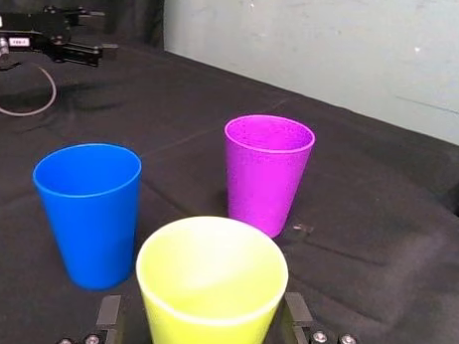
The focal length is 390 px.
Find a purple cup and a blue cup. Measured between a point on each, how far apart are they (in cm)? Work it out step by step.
Purple cup: at (274, 156), depth ~ 25.5 cm
Blue cup: at (86, 183), depth ~ 27.2 cm
Gap in the image plane ~ 12.7 cm
Depth gap = 27.2 - 25.5 = 1.7 cm
Straight-line distance = sqrt(gap in the image plane**2 + depth gap**2) = sqrt(12.7**2 + 1.7**2) = 12.8 cm
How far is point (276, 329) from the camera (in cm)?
23.4
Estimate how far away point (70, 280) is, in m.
0.266
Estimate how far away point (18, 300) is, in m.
0.250
